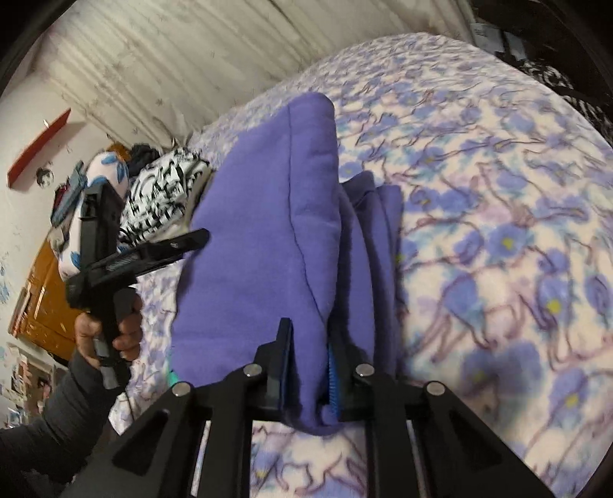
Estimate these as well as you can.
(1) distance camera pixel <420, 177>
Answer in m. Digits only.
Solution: 0.25
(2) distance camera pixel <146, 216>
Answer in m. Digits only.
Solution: 0.50
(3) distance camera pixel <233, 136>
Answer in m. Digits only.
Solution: 0.74
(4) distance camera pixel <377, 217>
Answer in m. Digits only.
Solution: 0.21
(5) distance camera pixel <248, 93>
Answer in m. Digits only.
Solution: 1.11
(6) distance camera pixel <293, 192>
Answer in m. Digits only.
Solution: 0.15
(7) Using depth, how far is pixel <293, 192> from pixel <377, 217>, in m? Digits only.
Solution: 0.10
